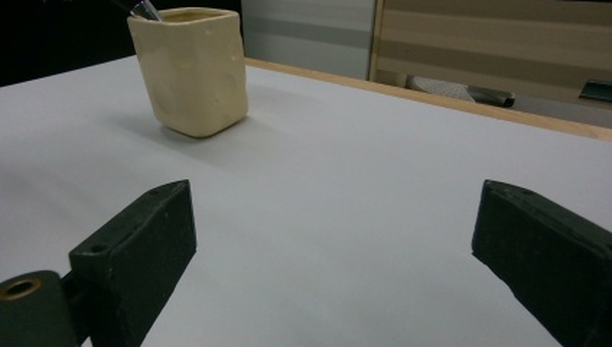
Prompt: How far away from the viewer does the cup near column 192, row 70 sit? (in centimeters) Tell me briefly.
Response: The z-distance from the camera to the cup near column 192, row 70 is 27 cm.

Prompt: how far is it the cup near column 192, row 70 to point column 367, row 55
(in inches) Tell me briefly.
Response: Going straight from the cup near column 192, row 70 to point column 367, row 55 covers 52 in.

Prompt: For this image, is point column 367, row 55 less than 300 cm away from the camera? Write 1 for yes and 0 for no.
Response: 1

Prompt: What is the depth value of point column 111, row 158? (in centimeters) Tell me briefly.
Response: The camera sees point column 111, row 158 at a depth of 29 cm.

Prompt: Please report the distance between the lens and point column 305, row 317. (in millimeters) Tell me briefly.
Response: The camera sees point column 305, row 317 at a depth of 162 mm.

